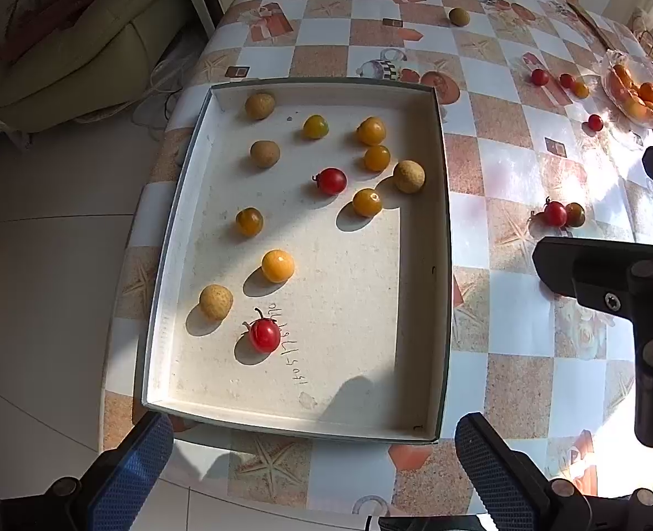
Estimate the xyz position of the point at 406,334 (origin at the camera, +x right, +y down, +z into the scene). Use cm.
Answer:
(5.9, 4.9, 24.0)

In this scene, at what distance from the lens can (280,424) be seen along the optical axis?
21.3 cm

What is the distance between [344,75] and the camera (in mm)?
326

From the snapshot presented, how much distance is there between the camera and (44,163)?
111.3 cm

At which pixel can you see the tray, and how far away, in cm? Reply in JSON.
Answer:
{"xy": [442, 247], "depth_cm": 24.1}

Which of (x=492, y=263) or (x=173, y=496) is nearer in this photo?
(x=492, y=263)

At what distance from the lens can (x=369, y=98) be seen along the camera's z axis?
0.297 meters

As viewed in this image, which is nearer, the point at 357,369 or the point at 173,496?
the point at 357,369

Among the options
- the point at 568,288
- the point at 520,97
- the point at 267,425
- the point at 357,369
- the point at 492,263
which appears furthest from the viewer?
the point at 520,97

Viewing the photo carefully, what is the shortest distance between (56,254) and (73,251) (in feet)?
0.320

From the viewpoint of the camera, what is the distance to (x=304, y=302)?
0.251m

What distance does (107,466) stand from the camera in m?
0.065

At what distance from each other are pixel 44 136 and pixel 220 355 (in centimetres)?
175.2

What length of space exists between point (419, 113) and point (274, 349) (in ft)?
0.822

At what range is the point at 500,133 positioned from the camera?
0.291 m

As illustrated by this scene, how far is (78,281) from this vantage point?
2.989ft

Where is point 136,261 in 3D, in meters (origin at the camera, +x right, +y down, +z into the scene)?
(-0.170, -0.008, 0.274)

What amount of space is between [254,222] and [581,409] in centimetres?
31.1
